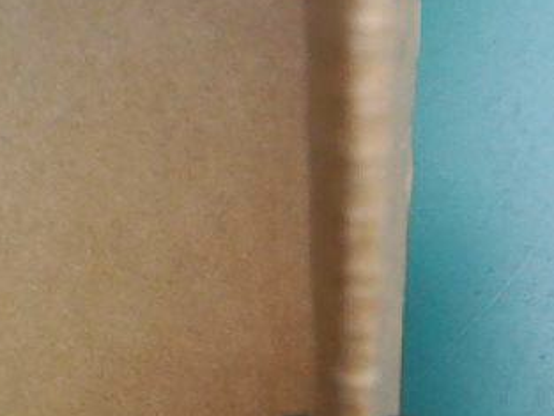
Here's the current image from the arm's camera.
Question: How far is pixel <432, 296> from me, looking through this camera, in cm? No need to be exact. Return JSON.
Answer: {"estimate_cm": 31}

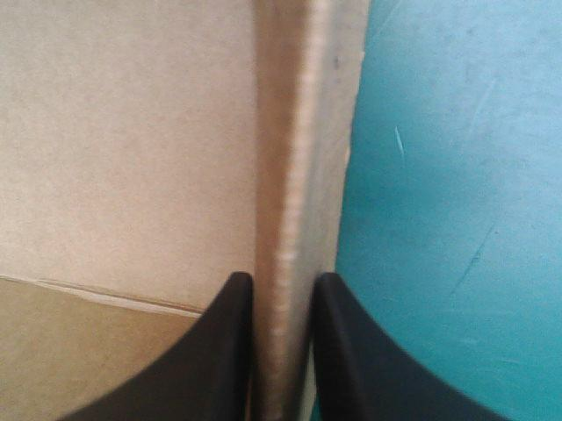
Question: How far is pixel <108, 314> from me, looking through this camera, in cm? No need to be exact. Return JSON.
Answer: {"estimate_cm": 20}

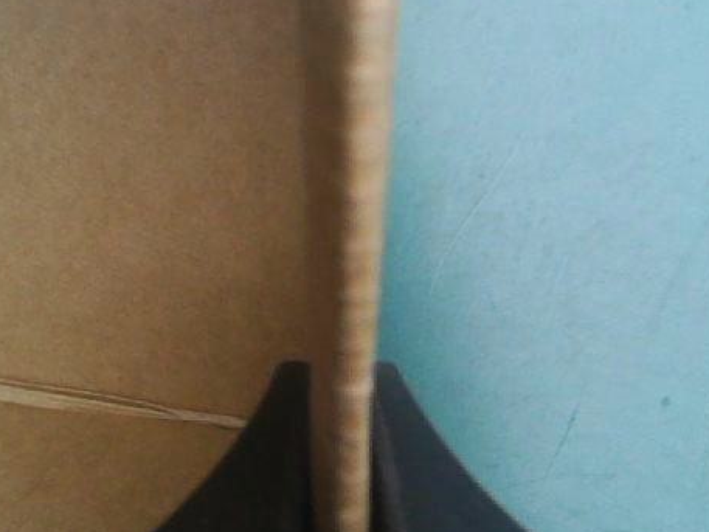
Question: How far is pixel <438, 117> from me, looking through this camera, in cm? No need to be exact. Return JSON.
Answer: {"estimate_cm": 32}

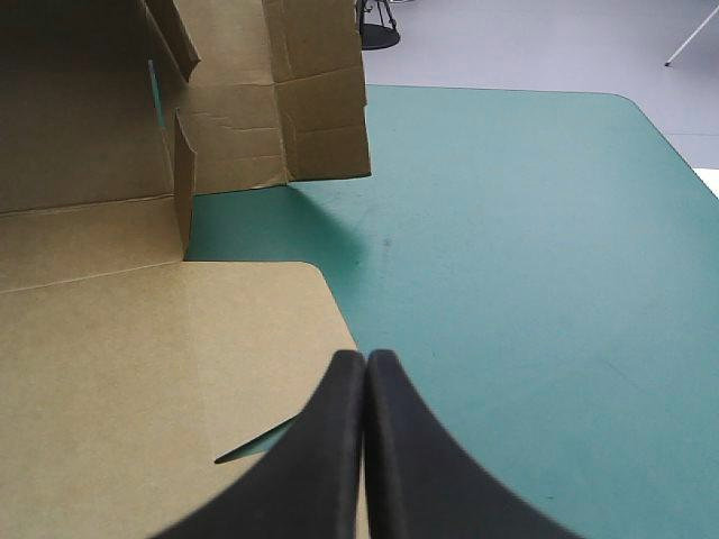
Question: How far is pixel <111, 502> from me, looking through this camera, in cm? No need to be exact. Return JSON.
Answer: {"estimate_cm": 27}

